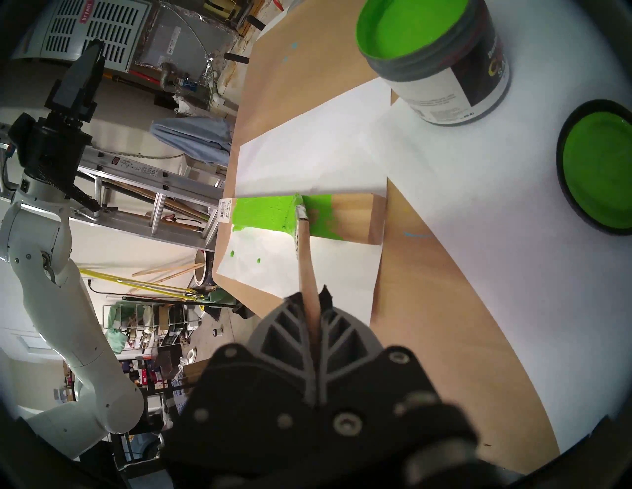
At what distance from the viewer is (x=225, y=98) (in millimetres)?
1237

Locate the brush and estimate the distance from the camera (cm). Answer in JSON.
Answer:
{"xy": [305, 259], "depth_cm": 14.5}

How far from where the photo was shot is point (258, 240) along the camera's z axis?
320mm

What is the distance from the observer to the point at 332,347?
85 mm

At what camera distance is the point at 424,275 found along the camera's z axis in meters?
0.16

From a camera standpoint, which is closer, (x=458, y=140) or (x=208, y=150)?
(x=458, y=140)

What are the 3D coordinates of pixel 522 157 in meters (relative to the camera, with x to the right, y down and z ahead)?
(0.121, -0.046, 0.120)

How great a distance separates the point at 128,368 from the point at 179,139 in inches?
186.21

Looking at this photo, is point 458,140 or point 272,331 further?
point 458,140

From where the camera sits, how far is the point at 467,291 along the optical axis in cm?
13.8

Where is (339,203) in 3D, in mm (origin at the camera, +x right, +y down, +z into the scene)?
(21, -28, 196)

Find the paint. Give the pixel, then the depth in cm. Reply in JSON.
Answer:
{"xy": [410, 31], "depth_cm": 11.1}

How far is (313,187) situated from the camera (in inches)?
9.85

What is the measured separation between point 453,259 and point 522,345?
64 mm

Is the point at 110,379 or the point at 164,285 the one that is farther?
the point at 164,285

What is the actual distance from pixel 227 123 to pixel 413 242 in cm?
127.2

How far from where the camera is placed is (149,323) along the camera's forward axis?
2.55m

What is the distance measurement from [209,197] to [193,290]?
155.7cm

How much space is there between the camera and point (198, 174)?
1451mm
